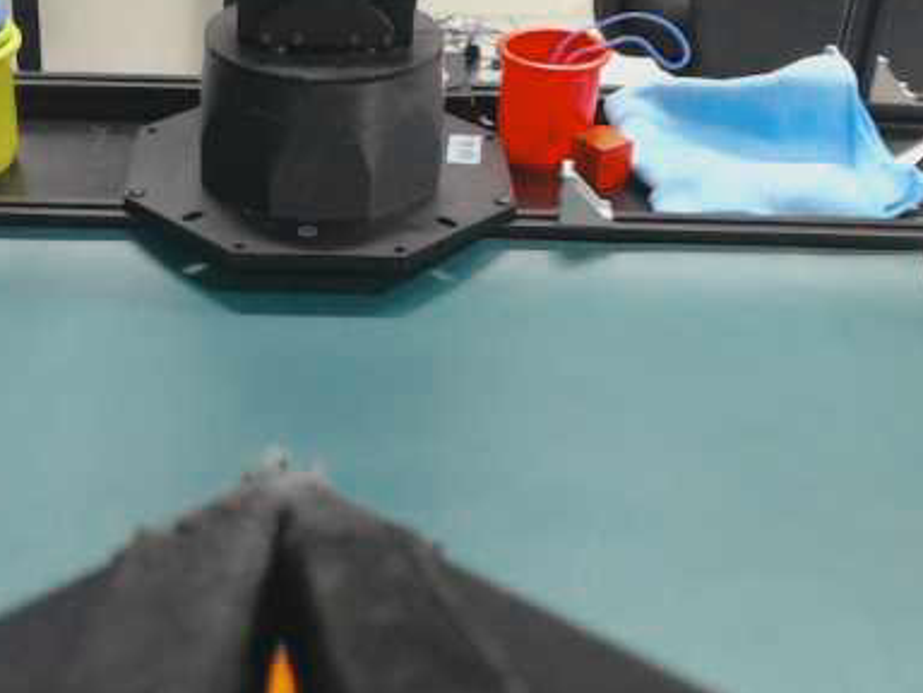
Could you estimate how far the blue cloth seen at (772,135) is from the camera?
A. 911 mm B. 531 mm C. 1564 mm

A

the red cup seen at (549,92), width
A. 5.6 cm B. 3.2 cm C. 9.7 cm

A

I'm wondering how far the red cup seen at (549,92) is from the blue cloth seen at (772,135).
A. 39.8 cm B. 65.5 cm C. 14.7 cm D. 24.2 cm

C

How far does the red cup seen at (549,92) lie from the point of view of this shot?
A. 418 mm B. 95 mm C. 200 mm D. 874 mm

D

